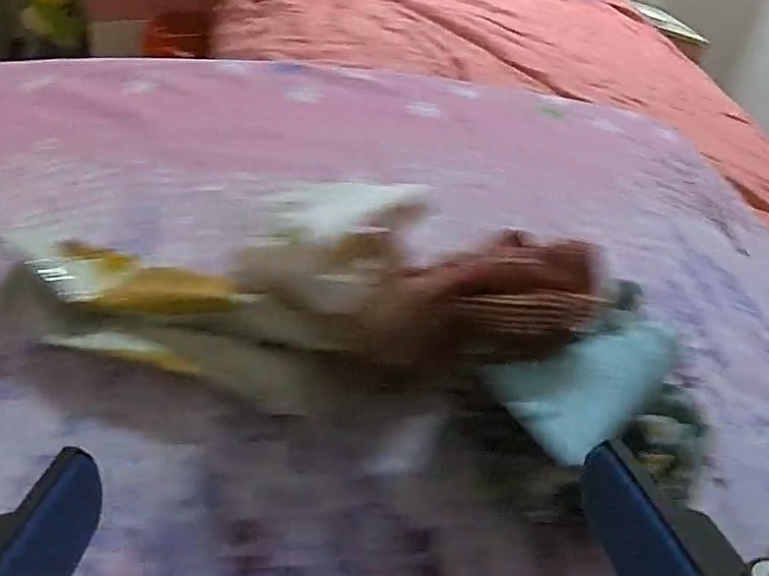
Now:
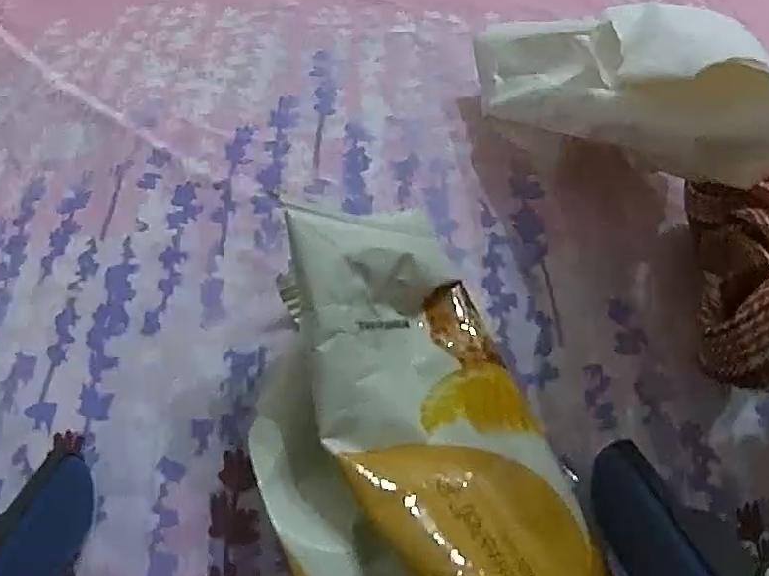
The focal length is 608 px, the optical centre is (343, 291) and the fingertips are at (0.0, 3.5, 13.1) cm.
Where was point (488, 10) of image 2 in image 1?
[289, 168]
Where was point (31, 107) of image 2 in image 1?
out of view
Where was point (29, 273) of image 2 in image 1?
out of view
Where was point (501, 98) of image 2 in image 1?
[259, 248]
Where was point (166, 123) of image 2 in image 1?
[37, 255]
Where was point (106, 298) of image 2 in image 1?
out of view
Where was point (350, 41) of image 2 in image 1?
[173, 198]
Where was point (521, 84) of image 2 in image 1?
[272, 238]
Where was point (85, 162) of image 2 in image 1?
out of view
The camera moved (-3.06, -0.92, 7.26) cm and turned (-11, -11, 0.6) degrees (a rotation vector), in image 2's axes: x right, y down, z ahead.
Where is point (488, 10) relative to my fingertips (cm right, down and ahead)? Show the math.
In image 1: (289, 168)
Lens distortion: too large to triangulate
Depth ≈ 22.1 cm
Right of the camera ≈ 5.8 cm
Down from the camera ≈ -11.3 cm
Offset = (right, down, depth) − fingertips = (5.8, -11.3, 22.1) − (0.0, 3.5, 13.1) = (5.8, -14.8, 9.0) cm
Is that point where the fingertips would close? no
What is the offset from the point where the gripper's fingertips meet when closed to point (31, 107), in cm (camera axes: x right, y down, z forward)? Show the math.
In image 1: out of view, so can't triangulate
Depth ≈ 18.8 cm
Right of the camera ≈ -11.1 cm
Down from the camera ≈ -6.5 cm
Offset = (right, down, depth) − fingertips = (-11.1, -6.5, 18.8) − (0.0, 3.5, 13.1) = (-11.1, -10.0, 5.7) cm
Is that point where the fingertips would close? no
